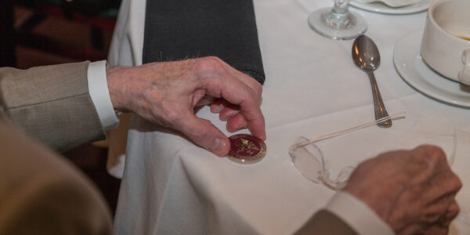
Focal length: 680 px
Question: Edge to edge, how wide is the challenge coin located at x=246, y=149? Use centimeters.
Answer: About 3.8 centimeters

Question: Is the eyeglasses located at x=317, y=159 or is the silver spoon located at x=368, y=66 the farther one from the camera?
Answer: The silver spoon

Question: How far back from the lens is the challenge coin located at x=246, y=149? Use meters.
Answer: About 0.714 meters

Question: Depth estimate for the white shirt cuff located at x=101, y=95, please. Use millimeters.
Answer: About 772 millimeters

